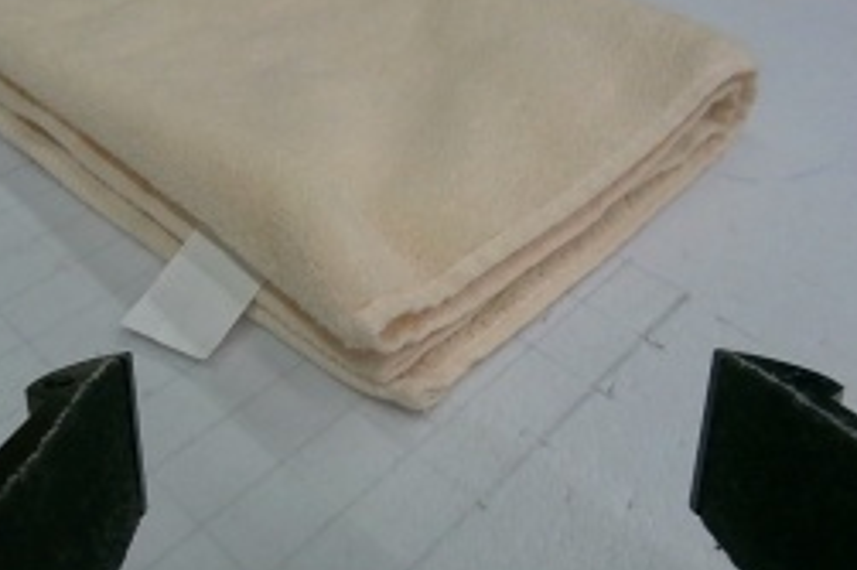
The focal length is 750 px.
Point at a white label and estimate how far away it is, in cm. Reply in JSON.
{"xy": [186, 319], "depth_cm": 20.0}
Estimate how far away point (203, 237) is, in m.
0.210
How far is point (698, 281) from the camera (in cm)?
21.2
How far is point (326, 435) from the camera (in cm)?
17.7
